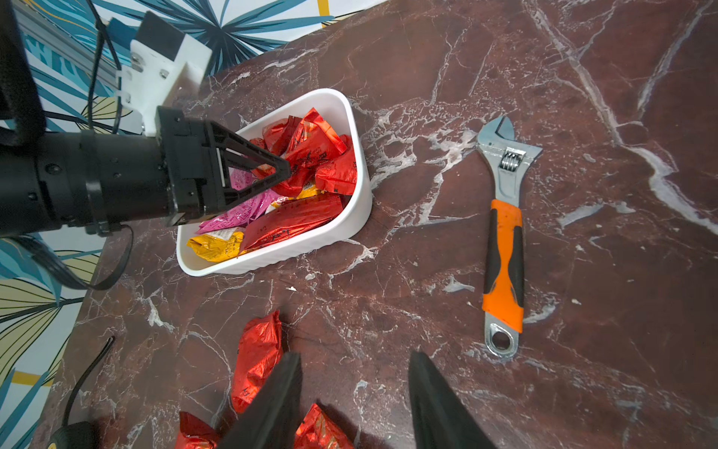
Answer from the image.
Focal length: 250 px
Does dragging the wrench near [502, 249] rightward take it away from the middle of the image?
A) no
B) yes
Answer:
B
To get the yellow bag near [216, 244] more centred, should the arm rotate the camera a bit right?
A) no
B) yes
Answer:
A
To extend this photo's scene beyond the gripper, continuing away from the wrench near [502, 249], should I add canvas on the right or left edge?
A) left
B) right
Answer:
A
